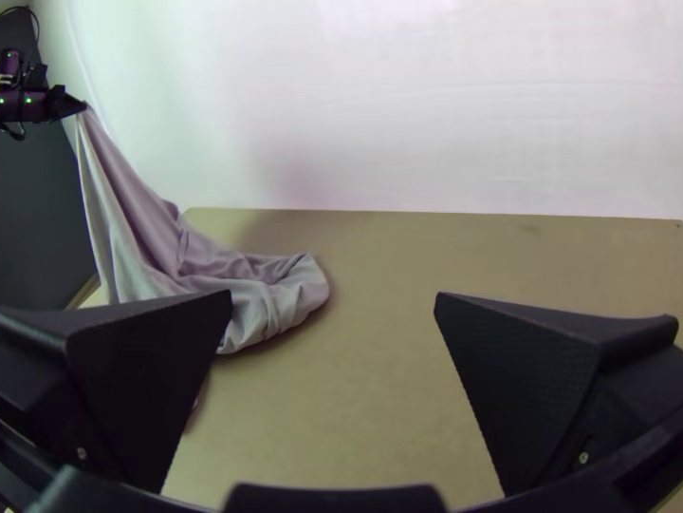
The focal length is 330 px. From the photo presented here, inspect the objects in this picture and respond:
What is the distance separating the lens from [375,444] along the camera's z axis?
279 mm

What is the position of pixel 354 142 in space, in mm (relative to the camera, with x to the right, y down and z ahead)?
(24, -207, 567)

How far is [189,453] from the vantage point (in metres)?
0.301

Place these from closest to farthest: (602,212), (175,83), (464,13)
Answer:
(464,13)
(602,212)
(175,83)

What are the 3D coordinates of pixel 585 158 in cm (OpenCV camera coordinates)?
(39.2, -14.2, 39.4)

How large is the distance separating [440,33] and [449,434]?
50.8 centimetres

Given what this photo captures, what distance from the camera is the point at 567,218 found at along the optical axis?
434 millimetres

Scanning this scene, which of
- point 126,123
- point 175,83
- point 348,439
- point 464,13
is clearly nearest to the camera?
point 348,439

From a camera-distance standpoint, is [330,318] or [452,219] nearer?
[330,318]

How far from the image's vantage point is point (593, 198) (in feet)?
1.393

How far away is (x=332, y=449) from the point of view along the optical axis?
0.935ft

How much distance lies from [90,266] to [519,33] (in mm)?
1981

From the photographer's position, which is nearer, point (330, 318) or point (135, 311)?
point (135, 311)

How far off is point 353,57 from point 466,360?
1.685ft

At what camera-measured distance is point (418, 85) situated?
44.9 cm

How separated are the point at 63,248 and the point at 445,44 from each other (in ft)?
6.037

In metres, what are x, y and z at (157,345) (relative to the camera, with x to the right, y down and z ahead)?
(-0.042, 0.022, 0.066)

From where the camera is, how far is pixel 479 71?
1.296 feet

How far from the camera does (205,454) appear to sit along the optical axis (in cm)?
30.0

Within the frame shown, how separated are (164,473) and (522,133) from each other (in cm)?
54.6

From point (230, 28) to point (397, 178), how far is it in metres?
0.449

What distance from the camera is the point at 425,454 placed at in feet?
0.842

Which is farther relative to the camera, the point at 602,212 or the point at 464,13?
the point at 602,212
